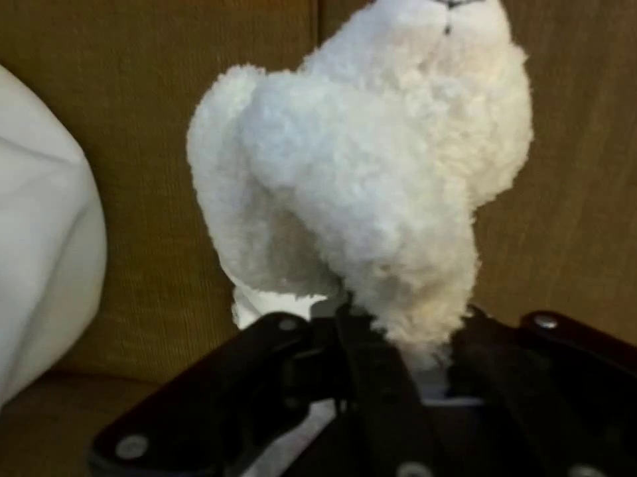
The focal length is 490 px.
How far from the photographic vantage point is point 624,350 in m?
0.114

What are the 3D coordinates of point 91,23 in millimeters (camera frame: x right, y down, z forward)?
(-173, -164, 362)

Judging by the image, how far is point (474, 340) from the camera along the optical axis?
113 millimetres

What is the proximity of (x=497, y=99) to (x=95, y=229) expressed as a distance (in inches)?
14.38

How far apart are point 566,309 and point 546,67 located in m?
0.186

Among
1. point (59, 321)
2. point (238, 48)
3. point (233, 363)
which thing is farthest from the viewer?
point (59, 321)

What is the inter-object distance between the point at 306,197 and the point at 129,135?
320 millimetres

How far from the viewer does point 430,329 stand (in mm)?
122

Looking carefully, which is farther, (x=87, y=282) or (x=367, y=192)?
(x=87, y=282)

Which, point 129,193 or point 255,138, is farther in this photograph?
point 129,193

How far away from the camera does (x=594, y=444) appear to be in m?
0.076

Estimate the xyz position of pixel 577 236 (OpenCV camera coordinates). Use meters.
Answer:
(0.191, -0.002, 0.374)

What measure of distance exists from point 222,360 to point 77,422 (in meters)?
0.467

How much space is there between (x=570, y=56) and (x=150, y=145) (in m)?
0.310

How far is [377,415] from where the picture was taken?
8.3 centimetres

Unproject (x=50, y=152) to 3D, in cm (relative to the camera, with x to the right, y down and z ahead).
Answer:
(-20.2, -6.5, 35.5)

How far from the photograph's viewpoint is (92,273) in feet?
1.380

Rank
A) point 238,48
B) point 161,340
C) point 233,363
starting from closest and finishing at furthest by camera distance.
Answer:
point 233,363 < point 238,48 < point 161,340

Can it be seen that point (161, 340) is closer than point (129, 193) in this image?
No

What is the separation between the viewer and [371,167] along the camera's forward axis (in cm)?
11.3

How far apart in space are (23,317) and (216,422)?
0.917ft

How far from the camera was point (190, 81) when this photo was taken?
36.7 cm

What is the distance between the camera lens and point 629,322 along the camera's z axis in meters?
0.393
